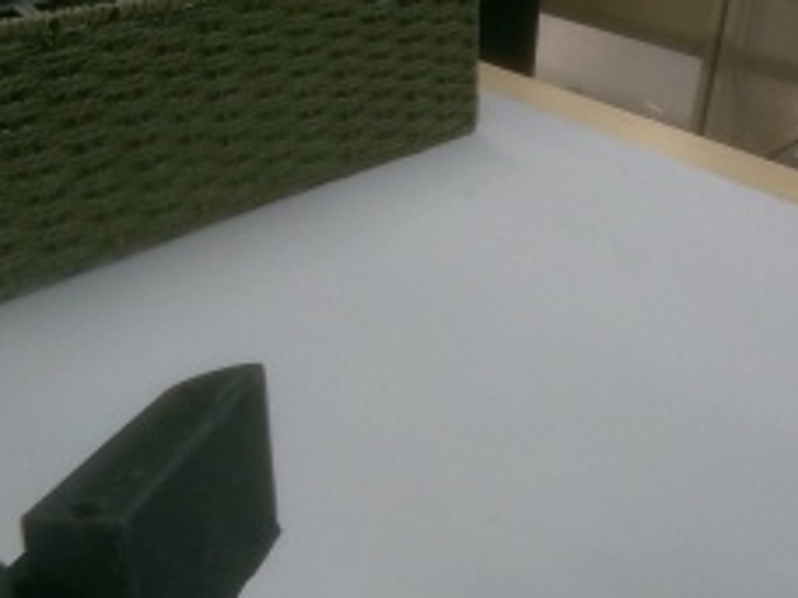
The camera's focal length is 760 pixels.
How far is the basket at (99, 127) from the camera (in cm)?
36.0
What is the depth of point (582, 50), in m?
2.11
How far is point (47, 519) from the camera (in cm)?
6.4
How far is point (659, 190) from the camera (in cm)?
47.5
